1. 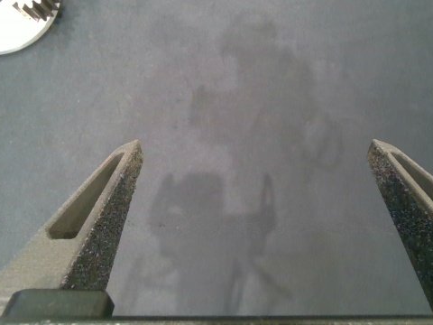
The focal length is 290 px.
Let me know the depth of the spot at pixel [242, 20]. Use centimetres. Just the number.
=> 32
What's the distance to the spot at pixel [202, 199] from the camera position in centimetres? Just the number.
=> 30
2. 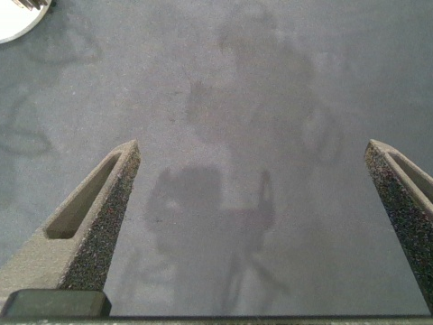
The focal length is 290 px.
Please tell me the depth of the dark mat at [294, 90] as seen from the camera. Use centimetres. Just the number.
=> 31
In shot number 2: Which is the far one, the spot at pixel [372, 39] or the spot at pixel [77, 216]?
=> spot at pixel [372, 39]
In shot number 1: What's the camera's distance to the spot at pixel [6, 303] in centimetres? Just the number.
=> 6
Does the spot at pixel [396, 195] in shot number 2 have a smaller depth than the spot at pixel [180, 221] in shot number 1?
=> Yep
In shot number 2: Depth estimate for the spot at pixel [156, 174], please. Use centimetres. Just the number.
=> 30
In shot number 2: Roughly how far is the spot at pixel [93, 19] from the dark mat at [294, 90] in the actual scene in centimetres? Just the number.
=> 22
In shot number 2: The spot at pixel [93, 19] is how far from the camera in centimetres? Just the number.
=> 30
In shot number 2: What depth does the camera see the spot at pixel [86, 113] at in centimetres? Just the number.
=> 29
